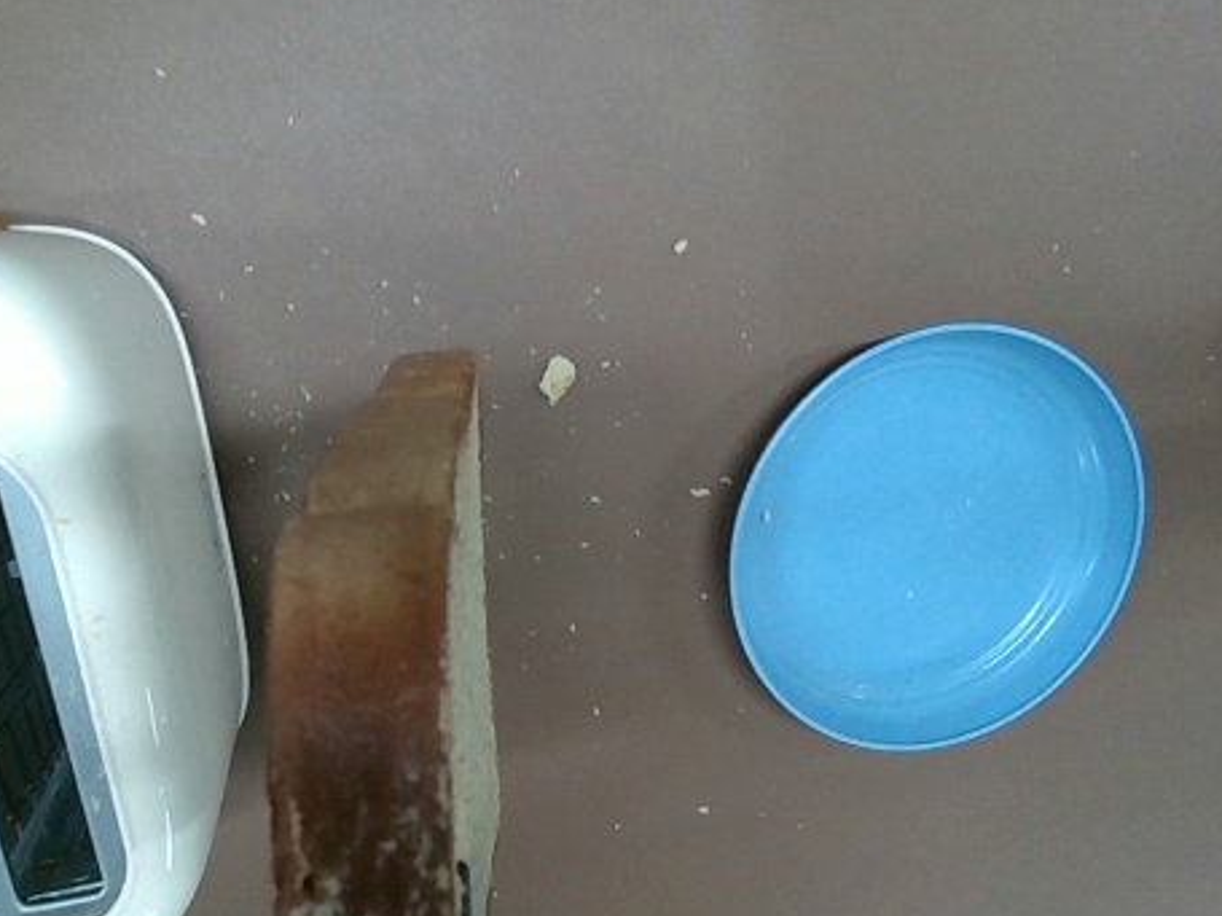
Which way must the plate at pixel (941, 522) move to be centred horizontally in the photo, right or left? left
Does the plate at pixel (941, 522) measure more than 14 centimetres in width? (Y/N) Y
